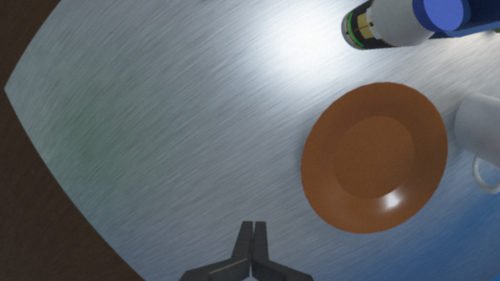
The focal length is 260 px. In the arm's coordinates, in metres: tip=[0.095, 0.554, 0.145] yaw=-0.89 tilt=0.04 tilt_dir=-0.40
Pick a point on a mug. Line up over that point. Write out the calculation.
Mug: at (491, 134)
Where the gripper would land: (262, 131)
Gap right in the picture ≈ 0.248 m
Gap up in the picture ≈ 0.024 m
Picture right, in the arm's axes = (cos(yaw), sin(yaw)) = (cos(-0.89), sin(-0.89)) = (0.629, -0.777)
Picture up, in the arm's axes = (-sin(yaw), cos(yaw)) = (0.777, 0.629)
Move = gap right × picture right + gap up × picture up = 0.248 × (0.629, -0.777) + 0.024 × (0.777, 0.629) = (0.175, -0.178) m
Goal = tip + move = (0.095, 0.554) + (0.175, -0.178) = (0.270, 0.376) m
Distance to move = √(0.175² + (-0.178)²) = 0.250 m
Lined up already (within 0.02 m)? 0.250 ≥ 0.02, so no
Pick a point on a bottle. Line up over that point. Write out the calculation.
Bottle: at (400, 20)
Where the gripper would land: (262, 131)
Gap right in the picture ≈ 0.089 m
Gap up in the picture ≈ 0.107 m
Picture right, in the arm's axes = (cos(yaw), sin(yaw)) = (cos(-0.89), sin(-0.89)) = (0.629, -0.777)
Picture up, in the arm's axes = (-sin(yaw), cos(yaw)) = (0.777, 0.629)
Move = gap right × picture right + gap up × picture up = 0.089 × (0.629, -0.777) + 0.107 × (0.777, 0.629) = (0.139, -0.002) m
Goal = tip + move = (0.095, 0.554) + (0.139, -0.002) = (0.234, 0.552) m
Distance to move = √(0.139² + (-0.002)²) = 0.139 m
Lined up already (within 0.02 m)? 0.139 ≥ 0.02, so no
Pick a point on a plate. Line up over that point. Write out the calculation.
Plate: at (374, 157)
Where the gripper would land: (262, 131)
Gap right in the picture ≈ 0.132 m
Gap up in the picture ≈ -0.030 m
Picture right, in the arm's axes = (cos(yaw), sin(yaw)) = (cos(-0.89), sin(-0.89)) = (0.629, -0.777)
Picture up, in the arm's axes = (-sin(yaw), cos(yaw)) = (0.777, 0.629)
Move = gap right × picture right + gap up × picture up = 0.132 × (0.629, -0.777) + (-0.030) × (0.777, 0.629) = (0.060, -0.121) m
Goal = tip + move = (0.095, 0.554) + (0.060, -0.121) = (0.155, 0.433) m
Distance to move = √(0.060² + (-0.121)²) = 0.135 m
Lined up already (within 0.02 m)? 0.135 ≥ 0.02, so no
